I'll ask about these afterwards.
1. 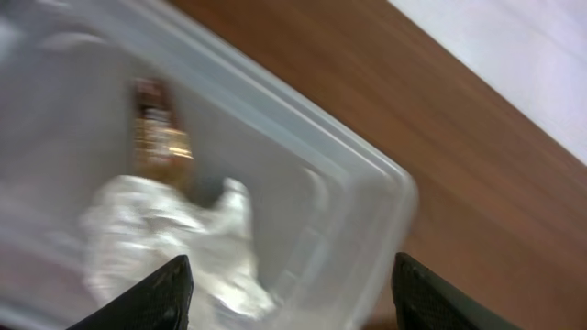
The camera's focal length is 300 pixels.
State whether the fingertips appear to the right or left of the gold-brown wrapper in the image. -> Right.
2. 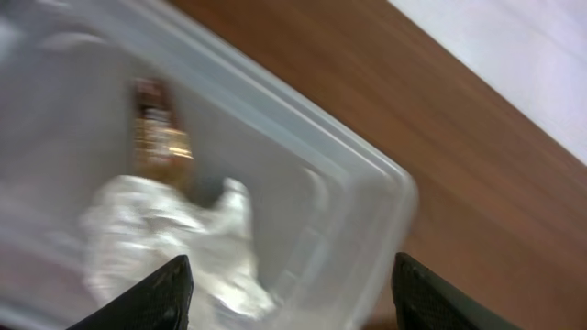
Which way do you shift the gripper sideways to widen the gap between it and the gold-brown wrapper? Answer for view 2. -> Right.
